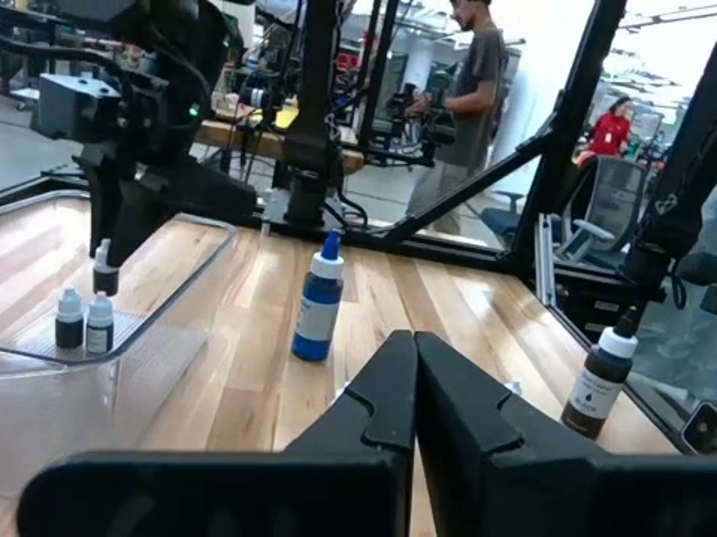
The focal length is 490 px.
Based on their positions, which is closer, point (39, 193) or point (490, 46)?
point (39, 193)

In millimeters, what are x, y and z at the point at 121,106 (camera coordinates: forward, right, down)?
(328, -158, -108)

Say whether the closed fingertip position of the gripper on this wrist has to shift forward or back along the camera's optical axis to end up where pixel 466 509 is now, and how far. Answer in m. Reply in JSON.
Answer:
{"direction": "back", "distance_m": 0.043}

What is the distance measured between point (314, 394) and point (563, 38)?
3923 mm

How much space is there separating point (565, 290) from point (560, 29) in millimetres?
3501

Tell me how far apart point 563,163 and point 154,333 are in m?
0.673

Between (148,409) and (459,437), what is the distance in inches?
12.42

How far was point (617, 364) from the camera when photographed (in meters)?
0.394

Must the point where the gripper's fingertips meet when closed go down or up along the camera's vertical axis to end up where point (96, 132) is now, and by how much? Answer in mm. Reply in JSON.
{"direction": "up", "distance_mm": 110}

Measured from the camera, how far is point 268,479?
0.111 feet

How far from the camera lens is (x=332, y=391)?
414 mm

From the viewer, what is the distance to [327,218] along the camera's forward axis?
799 millimetres

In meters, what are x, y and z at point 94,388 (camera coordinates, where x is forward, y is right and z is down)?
(0.247, -0.133, 0.061)

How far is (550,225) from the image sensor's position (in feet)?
2.554

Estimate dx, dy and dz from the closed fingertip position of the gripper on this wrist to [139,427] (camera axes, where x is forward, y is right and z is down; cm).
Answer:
(20.6, -15.5, 8.3)

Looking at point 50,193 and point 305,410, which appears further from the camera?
point 50,193

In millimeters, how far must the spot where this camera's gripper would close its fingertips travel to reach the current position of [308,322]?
329

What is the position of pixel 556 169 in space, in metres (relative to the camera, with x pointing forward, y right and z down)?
(0.757, 0.315, -0.158)

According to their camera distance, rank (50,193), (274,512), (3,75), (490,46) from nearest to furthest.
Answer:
(274,512), (50,193), (490,46), (3,75)

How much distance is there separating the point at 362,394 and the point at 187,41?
347 millimetres

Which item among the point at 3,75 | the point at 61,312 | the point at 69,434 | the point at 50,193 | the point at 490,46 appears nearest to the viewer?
the point at 69,434

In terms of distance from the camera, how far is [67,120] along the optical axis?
311 millimetres

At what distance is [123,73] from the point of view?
32.2 cm

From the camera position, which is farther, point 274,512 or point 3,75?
point 3,75

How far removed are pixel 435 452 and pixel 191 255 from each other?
57.2cm

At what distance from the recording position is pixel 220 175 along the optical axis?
36.8cm

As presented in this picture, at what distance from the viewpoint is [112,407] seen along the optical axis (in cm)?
26.6
